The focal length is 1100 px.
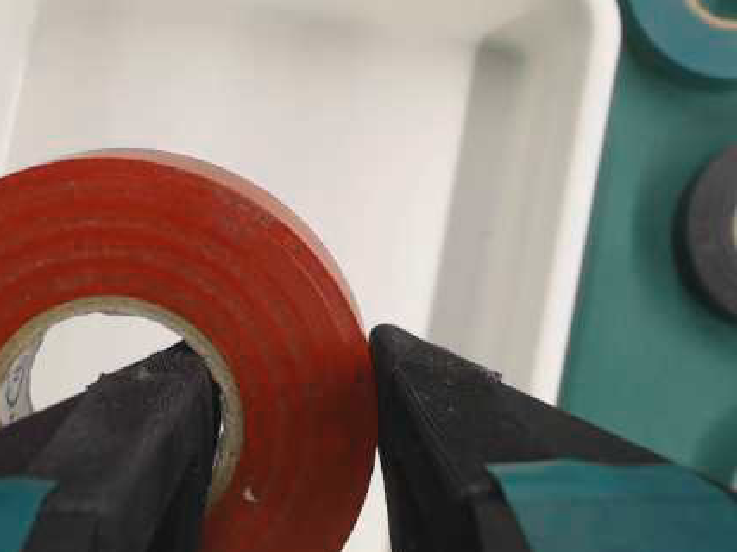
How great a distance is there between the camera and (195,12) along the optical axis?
0.400m

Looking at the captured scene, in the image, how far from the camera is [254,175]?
395 mm

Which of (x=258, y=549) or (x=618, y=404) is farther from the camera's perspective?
(x=618, y=404)

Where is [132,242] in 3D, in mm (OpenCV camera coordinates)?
(-31, -4, 142)

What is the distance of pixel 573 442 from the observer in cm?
11.1

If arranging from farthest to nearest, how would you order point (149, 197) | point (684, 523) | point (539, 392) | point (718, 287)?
point (718, 287) → point (539, 392) → point (149, 197) → point (684, 523)

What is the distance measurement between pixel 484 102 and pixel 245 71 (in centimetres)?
8.7

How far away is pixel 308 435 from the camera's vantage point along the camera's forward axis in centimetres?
14.8

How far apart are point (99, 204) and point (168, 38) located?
0.273 metres

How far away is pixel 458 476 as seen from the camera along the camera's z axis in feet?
0.321

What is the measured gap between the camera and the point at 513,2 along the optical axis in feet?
1.252

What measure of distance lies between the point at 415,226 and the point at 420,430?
0.923 feet

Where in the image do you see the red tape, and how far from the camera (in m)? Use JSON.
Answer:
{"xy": [97, 354], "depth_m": 0.385}

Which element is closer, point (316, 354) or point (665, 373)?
point (316, 354)

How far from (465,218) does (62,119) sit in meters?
0.150

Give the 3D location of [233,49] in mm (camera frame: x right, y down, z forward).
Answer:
(-49, -83, 399)

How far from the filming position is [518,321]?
0.367 meters

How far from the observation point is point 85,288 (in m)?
0.142
